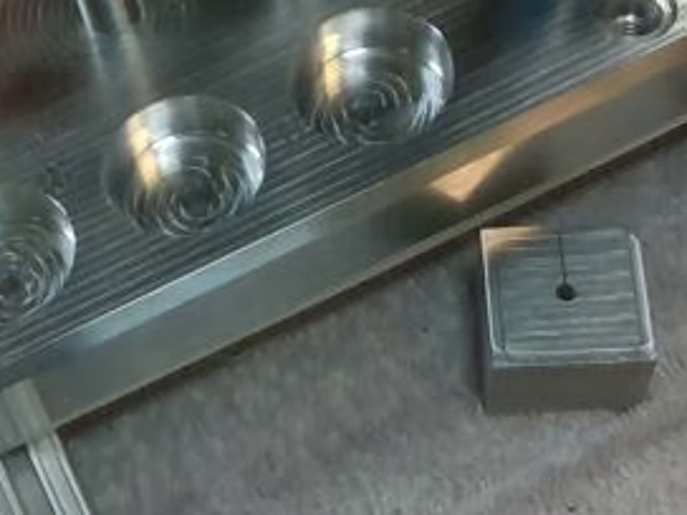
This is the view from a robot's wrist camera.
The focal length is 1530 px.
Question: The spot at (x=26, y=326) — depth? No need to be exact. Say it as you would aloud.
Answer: thirty-six centimetres

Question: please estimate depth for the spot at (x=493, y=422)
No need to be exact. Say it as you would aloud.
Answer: forty centimetres

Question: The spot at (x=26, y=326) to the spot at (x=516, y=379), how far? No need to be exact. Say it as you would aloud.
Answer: twelve centimetres

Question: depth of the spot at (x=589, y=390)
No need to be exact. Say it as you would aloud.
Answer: thirty-nine centimetres

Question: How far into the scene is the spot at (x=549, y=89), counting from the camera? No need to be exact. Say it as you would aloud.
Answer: thirty-eight centimetres

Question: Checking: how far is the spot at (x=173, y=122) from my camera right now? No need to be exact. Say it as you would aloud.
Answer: thirty-nine centimetres

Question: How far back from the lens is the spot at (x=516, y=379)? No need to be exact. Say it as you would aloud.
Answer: thirty-nine centimetres

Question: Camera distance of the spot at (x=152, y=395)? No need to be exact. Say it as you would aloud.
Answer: forty-one centimetres

